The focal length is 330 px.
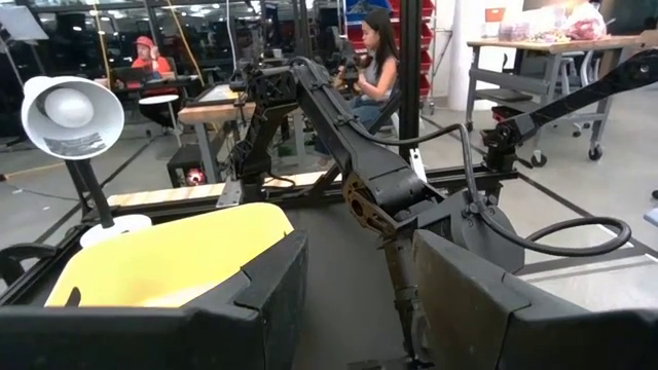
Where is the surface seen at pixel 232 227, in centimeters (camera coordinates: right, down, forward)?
(-16.4, 6.4, 55.0)

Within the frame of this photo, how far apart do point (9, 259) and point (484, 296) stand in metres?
0.902

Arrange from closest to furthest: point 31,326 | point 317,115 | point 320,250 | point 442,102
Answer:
point 31,326
point 317,115
point 320,250
point 442,102

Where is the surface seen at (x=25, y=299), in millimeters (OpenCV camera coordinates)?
(-538, 194, 578)

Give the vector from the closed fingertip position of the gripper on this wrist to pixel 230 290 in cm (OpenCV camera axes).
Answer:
(-3.0, 0.1, -4.5)

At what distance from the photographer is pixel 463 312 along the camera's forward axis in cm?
7.3

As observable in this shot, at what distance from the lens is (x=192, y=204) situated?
0.851 meters

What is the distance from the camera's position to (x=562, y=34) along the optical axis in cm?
290.5

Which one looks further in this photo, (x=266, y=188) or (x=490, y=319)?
(x=266, y=188)

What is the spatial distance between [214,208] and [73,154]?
31.1cm

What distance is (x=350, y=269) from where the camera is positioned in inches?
22.76

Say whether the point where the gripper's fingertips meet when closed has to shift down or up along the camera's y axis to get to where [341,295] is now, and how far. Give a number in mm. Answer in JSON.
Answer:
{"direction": "down", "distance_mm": 148}

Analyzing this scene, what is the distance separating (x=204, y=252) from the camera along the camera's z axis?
21.40 inches

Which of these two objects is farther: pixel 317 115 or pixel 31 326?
pixel 317 115

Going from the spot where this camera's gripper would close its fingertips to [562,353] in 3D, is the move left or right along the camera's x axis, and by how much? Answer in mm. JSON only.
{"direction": "right", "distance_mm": 23}

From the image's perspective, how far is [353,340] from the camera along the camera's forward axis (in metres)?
0.444

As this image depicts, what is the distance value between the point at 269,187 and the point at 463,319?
2.580 feet

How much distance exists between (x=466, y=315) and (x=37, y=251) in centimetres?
87.0

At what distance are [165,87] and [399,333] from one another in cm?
360.6

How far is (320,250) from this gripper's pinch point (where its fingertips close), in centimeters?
53.5

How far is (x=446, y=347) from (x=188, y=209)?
2.761ft

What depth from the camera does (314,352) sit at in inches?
17.00

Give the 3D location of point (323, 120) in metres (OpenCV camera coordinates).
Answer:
(-0.011, -0.083, 0.407)

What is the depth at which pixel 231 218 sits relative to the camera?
546mm

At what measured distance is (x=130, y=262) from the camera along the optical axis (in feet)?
1.649

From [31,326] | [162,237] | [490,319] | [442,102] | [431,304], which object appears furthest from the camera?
[442,102]

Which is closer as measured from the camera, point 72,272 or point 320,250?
point 72,272
